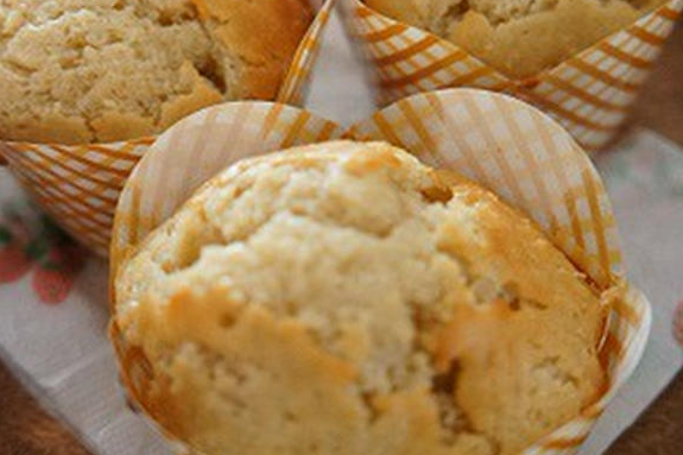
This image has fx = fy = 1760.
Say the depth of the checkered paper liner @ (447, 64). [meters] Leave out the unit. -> 0.341
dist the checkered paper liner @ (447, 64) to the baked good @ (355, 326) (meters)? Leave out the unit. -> 0.080
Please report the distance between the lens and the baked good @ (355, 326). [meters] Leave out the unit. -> 0.277
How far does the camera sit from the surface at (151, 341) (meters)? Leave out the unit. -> 0.288
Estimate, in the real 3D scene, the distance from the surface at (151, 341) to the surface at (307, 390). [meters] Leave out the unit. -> 0.029
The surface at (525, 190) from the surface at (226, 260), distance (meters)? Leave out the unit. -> 0.065
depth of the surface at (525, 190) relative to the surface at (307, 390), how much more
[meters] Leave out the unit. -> 0.045
